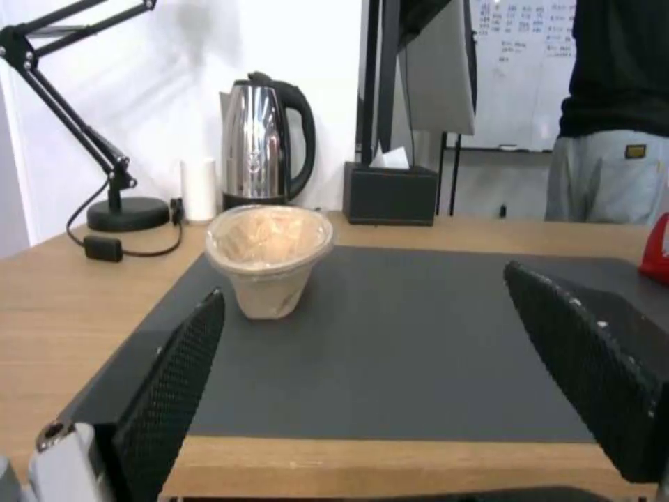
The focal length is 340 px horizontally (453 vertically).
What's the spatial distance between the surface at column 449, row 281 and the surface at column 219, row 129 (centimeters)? about 62.0 cm
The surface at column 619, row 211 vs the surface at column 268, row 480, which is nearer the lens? the surface at column 268, row 480
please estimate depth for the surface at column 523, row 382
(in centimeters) about 29.0 cm
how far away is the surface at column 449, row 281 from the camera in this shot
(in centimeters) about 49.3 cm
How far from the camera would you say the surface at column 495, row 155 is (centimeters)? about 275.5 cm
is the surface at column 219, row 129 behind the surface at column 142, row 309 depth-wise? yes
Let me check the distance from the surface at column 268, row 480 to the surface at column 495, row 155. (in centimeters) about 298.1 cm
